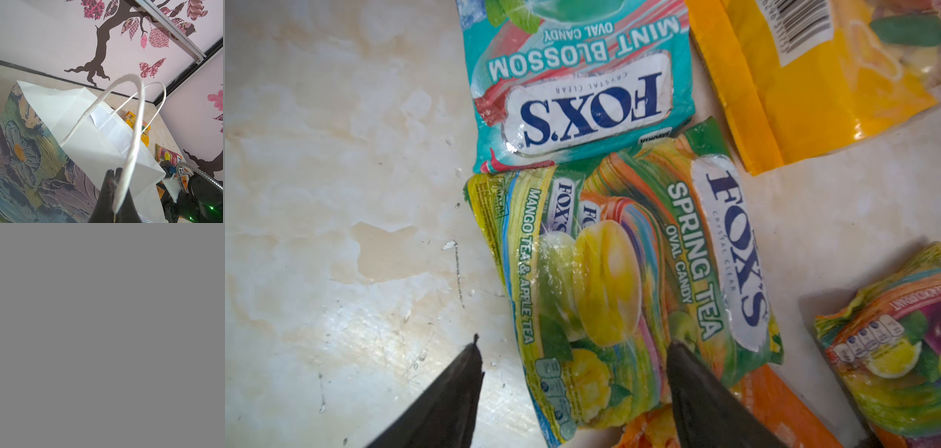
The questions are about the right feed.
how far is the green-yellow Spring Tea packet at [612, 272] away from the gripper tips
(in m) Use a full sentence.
The gap between the jaw tips and the green-yellow Spring Tea packet at [612, 272] is about 0.037 metres.
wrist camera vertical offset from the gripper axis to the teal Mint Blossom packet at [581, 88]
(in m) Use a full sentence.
In the gripper's frame, the teal Mint Blossom packet at [581, 88] sits relative to its pointing line, up or down, at 0.083 metres up.
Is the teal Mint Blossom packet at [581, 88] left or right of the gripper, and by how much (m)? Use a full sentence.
To be in line with the teal Mint Blossom packet at [581, 88], the fingertips should slide 0.006 metres right.
